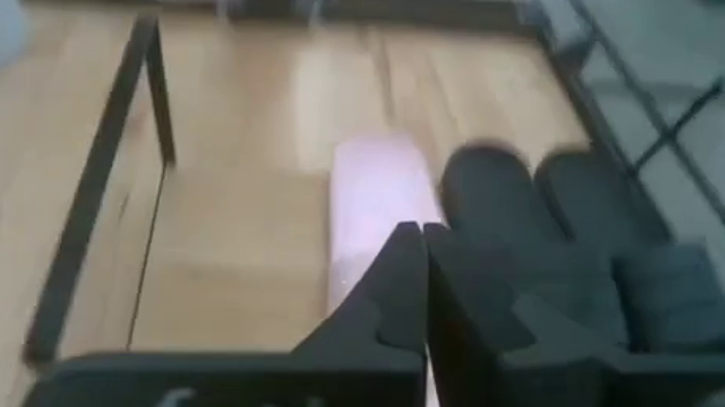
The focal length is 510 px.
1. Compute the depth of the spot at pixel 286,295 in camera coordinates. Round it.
35 centimeters
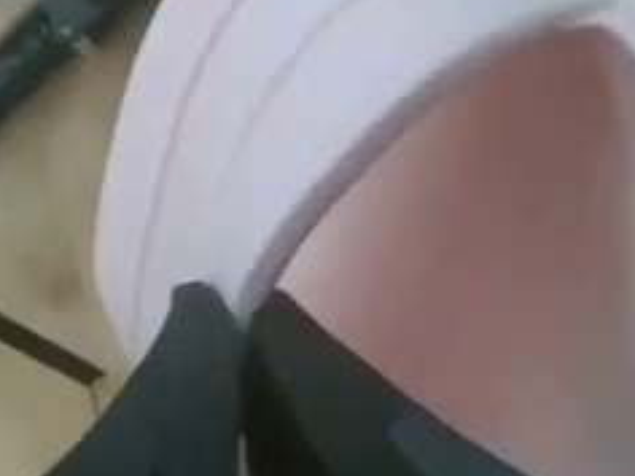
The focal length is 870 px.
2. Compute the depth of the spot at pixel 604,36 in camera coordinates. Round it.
11 centimeters
